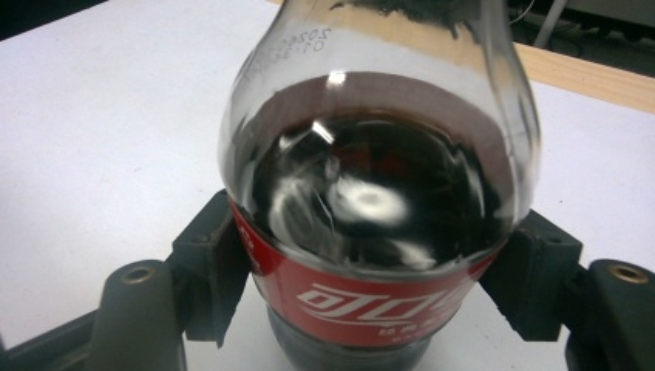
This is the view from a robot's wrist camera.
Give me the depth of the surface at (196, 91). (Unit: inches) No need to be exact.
Approximately 10 in.
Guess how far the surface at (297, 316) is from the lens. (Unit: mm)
Roughly 73 mm from the viewpoint.
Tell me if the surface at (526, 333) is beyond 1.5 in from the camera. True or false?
true
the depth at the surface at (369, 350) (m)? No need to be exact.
0.08 m.
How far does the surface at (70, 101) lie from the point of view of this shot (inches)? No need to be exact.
I'd say 10 in.
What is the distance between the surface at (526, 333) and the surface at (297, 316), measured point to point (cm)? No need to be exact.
Estimated: 5 cm.
